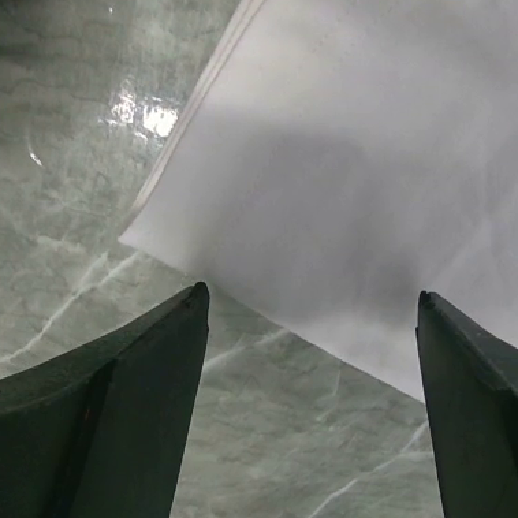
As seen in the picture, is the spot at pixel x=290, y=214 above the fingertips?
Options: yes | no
yes
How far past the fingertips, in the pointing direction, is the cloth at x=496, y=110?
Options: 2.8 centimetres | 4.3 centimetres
2.8 centimetres
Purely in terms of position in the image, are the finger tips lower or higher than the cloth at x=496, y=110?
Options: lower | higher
lower
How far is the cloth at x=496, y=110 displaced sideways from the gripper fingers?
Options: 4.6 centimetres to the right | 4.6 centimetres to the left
4.6 centimetres to the right
